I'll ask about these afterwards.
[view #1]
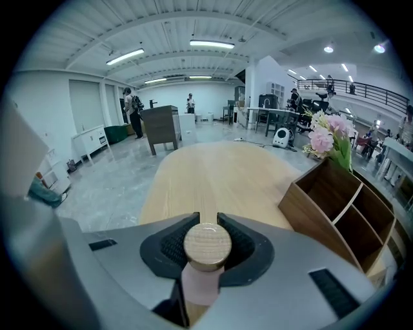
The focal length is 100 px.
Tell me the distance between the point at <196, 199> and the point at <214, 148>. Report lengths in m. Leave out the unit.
0.32
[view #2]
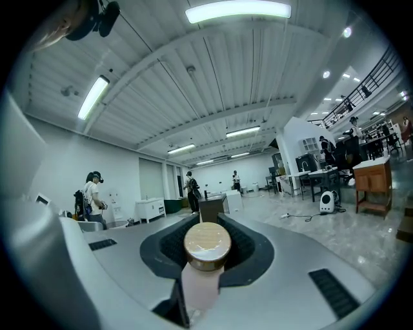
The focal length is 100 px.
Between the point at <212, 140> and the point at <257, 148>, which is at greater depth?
point at <257, 148>
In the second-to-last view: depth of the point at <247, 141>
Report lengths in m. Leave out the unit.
2.07
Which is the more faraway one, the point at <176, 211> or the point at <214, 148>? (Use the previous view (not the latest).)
point at <214, 148>
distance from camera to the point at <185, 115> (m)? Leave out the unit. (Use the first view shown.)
2.73
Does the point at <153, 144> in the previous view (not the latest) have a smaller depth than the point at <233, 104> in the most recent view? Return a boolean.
True
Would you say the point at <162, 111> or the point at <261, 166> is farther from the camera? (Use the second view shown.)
point at <261, 166>
